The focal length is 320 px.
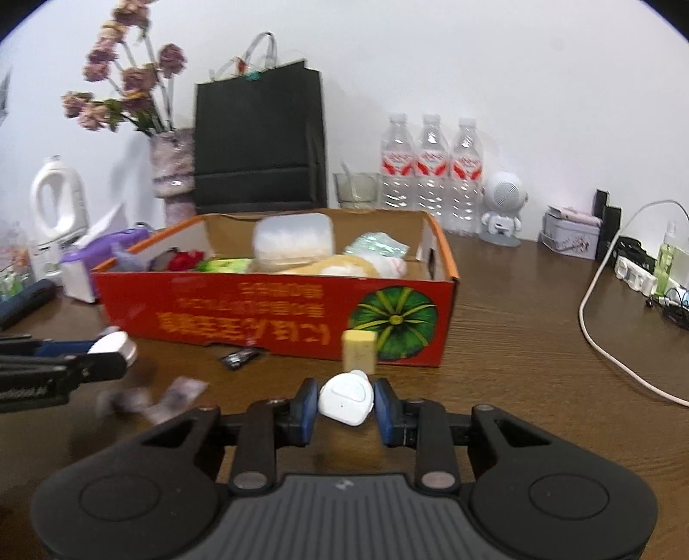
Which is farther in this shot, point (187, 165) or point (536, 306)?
point (187, 165)

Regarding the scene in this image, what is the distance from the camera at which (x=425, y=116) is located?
0.493m

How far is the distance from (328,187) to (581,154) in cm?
53.5

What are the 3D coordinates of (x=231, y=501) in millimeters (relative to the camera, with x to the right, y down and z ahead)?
(-21, 35, 49)

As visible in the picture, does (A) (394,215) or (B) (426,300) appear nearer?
(B) (426,300)

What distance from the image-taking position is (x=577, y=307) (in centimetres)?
31.3

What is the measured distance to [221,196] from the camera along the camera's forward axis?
561mm

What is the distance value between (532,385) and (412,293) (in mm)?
118

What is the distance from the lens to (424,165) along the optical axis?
51.5cm

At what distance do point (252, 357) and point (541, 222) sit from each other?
1.979ft

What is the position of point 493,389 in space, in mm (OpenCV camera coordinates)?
(105, 56, 207)

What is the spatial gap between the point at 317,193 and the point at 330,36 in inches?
13.75

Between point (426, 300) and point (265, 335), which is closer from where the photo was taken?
point (426, 300)

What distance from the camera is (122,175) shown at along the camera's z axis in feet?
2.394

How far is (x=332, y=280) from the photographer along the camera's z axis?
20.5 centimetres

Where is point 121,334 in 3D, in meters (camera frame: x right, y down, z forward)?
(-0.159, 0.018, 0.185)

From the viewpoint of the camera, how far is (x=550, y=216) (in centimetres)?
51.1

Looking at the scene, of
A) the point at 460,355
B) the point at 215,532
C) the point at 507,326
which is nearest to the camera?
the point at 215,532

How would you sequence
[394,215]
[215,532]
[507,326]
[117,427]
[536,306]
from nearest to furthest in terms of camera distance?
[215,532], [117,427], [507,326], [536,306], [394,215]

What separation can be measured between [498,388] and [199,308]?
0.767ft

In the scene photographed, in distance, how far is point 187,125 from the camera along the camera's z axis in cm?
61.7

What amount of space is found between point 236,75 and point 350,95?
238 millimetres

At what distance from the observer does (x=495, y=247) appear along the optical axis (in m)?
0.504
